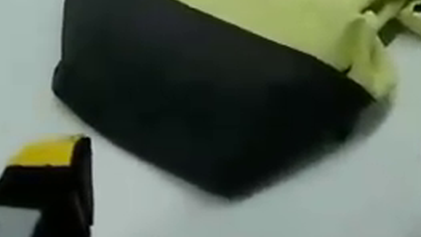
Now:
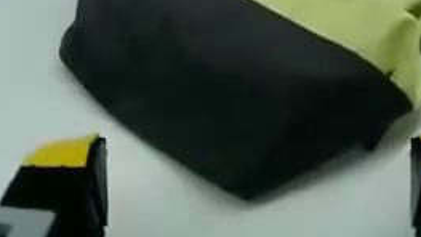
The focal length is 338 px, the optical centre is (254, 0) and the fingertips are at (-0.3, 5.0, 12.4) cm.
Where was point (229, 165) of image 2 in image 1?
[210, 168]
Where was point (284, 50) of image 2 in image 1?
[249, 61]
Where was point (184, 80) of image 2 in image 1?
[162, 99]
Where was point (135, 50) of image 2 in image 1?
[118, 77]
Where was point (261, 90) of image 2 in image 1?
[230, 99]
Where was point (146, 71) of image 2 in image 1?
[128, 95]
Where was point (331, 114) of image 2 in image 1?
[295, 113]
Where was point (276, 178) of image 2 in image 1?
[253, 175]
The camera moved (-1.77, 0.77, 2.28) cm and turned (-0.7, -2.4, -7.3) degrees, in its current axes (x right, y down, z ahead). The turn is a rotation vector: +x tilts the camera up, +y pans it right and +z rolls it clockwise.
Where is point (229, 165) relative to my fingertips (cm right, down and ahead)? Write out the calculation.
In image 1: (210, 168)
Lens distortion: too large to triangulate
Depth by eye: about 15.5 cm
Right of the camera: about -1.3 cm
Down from the camera: about 8.3 cm
Offset = (right, down, depth) - fingertips = (-1.3, 8.3, 15.5) - (-0.3, 5.0, 12.4) = (-1.0, 3.3, 3.1) cm
Would the fingertips close on that exact spot? no
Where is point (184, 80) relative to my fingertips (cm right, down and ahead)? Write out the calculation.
In image 1: (162, 99)
Lens distortion: too large to triangulate
Depth by eye: about 17.8 cm
Right of the camera: about -3.8 cm
Down from the camera: about 4.4 cm
Offset = (right, down, depth) - fingertips = (-3.8, 4.4, 17.8) - (-0.3, 5.0, 12.4) = (-3.5, -0.6, 5.4) cm
Would the fingertips close on that exact spot? no
